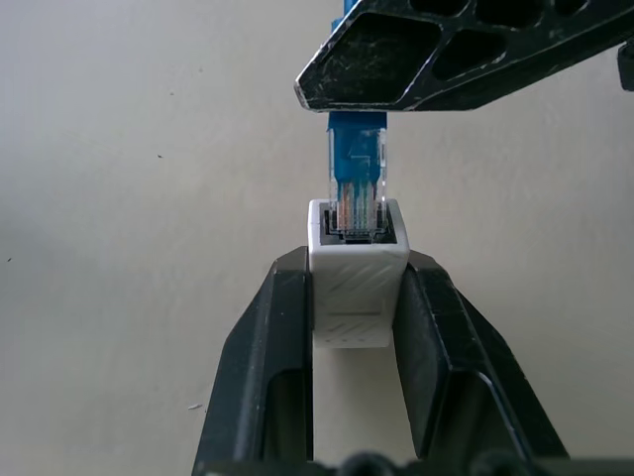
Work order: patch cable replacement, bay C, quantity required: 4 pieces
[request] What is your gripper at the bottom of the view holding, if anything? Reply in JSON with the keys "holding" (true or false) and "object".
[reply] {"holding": true, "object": "white coupler"}
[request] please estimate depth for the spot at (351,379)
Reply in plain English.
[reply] The spot at (351,379) sits 97 mm from the camera.
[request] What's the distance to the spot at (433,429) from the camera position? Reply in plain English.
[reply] Relative to the camera, the spot at (433,429) sits at a depth of 66 mm.
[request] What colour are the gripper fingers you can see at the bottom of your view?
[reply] They are black.
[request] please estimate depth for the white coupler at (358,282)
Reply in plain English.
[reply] The depth of the white coupler at (358,282) is 82 mm.
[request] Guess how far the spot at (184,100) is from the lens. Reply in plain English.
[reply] From the viewpoint of this photo, the spot at (184,100) is 147 mm away.
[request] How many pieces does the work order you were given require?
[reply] The work order requires 4 pieces.
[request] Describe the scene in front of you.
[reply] Two black gripper fingers reach up from the bottom of the view and hold a small white block with a socket in its end. A clear plug with a blue boot and coloured wires inside is at the socket, and another black gripper part is at the top right. The background is a plain, pale surface with a few small dark specks.
